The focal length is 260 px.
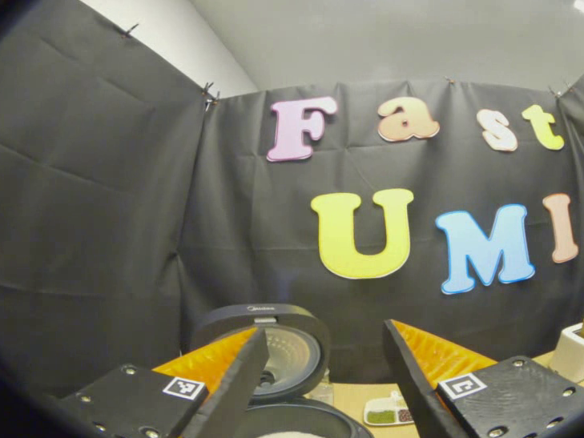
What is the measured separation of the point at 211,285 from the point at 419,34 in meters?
3.00

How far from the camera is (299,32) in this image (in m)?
2.17

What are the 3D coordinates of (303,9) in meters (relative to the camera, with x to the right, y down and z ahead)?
(0.015, -2.470, 1.801)

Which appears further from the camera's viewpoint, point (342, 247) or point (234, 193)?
point (234, 193)

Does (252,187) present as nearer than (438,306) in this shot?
No

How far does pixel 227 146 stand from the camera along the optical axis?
1.16m

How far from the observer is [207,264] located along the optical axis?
3.301 ft

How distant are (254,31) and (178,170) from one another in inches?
100.05

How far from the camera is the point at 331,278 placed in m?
0.83

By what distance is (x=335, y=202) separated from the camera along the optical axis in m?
0.91

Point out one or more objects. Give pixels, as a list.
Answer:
- rice cooker [300,429]
- chopstick holder [580,351]

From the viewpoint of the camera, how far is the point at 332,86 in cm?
112.1

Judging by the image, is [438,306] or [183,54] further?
[183,54]

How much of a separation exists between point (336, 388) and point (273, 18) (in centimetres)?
344.6

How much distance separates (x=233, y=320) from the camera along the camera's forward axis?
0.35 metres

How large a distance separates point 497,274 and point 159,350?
1255 mm

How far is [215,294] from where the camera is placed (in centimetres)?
95.9

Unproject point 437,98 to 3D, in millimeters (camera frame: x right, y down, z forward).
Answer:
(660, -628, 909)
